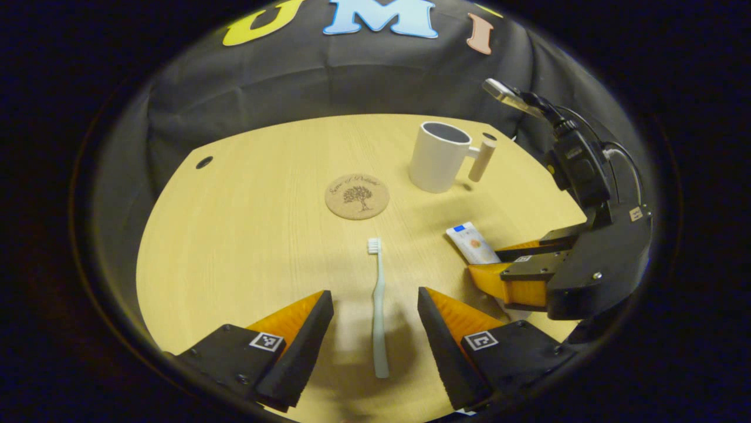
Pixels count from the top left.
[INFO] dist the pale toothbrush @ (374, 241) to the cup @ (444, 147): 17.7 cm.
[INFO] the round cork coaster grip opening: 10.0 cm.
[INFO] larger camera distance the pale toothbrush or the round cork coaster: The round cork coaster.
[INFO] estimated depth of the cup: 23.7 cm.
